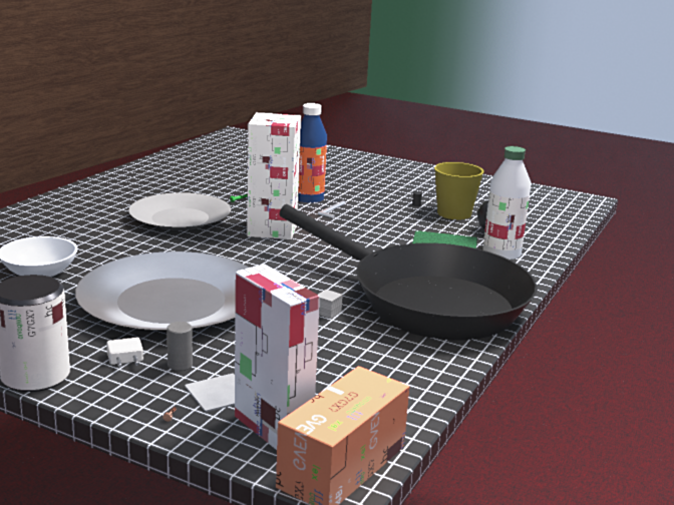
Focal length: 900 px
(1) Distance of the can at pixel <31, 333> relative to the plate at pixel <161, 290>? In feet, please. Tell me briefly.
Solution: Straight line: 1.0 ft.
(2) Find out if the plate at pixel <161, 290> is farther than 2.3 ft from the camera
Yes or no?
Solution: yes
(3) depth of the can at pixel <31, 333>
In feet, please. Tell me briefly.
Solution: Somewhere near 3.1 ft.
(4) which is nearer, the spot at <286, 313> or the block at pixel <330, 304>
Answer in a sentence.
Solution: It looks like the spot at <286, 313> is nearer.
